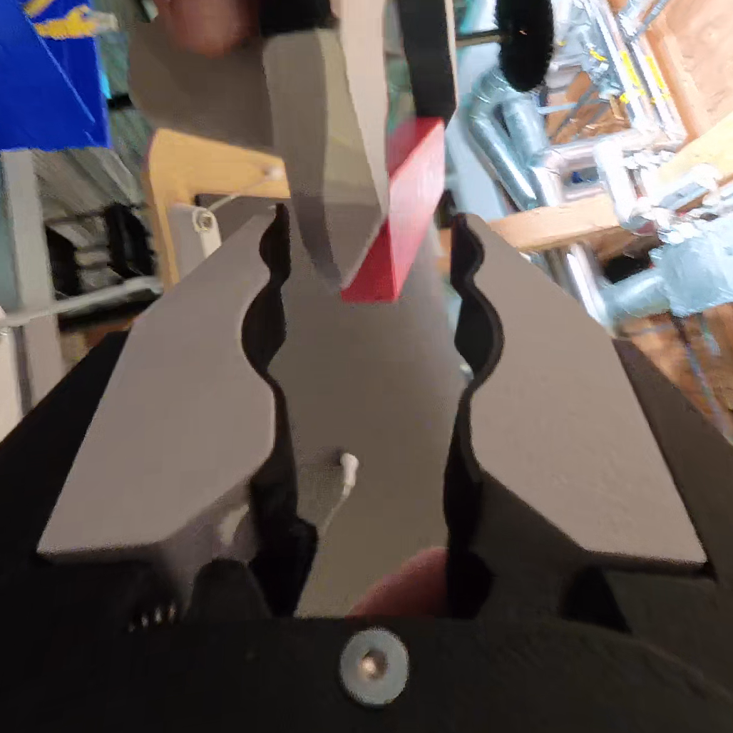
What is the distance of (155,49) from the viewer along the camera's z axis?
0.380 ft

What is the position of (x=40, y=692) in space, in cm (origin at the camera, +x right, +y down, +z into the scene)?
(-2.7, 2.6, 5.3)

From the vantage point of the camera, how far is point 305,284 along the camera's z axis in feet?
1.268

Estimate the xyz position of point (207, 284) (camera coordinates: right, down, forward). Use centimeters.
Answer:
(-2.9, -1.6, 10.3)

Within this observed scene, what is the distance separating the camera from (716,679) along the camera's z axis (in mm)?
58

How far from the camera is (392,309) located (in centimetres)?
47.1

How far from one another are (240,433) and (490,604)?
3.6 centimetres

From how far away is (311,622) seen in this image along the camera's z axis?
0.057 m

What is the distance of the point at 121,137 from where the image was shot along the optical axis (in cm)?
414.0

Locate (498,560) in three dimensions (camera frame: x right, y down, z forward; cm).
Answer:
(1.6, 2.3, 7.7)

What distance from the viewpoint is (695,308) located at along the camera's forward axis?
2.433 m

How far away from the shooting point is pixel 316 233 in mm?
119

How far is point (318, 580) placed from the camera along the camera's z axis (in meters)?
0.363
